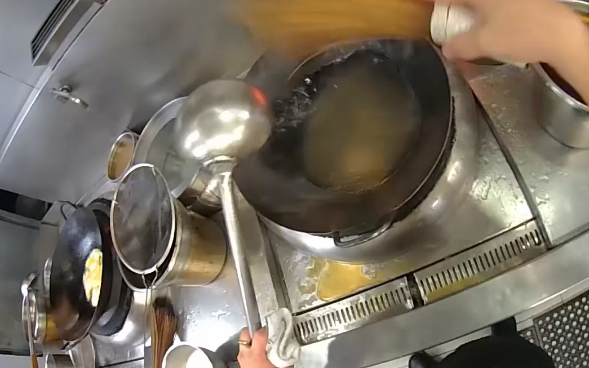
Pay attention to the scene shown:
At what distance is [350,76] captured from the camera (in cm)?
68.6

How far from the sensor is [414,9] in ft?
0.921

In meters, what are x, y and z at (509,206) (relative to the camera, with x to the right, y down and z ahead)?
(0.415, 0.033, 0.574)

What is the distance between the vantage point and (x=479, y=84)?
635 mm

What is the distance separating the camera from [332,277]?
28.29 inches

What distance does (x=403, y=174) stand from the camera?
0.558 m

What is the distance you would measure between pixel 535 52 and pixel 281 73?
0.541 meters

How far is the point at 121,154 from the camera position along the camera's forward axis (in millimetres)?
1086

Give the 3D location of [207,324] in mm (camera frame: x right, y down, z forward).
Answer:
(-221, 351, 803)

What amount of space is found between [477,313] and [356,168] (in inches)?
13.54

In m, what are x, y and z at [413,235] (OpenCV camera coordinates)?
(0.226, 0.096, 0.627)

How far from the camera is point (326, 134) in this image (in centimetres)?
68.8

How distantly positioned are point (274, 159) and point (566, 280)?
61.1 centimetres

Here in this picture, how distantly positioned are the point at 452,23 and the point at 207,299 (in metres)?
0.799

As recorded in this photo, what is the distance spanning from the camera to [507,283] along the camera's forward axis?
49.9 centimetres

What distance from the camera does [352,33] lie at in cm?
31.1
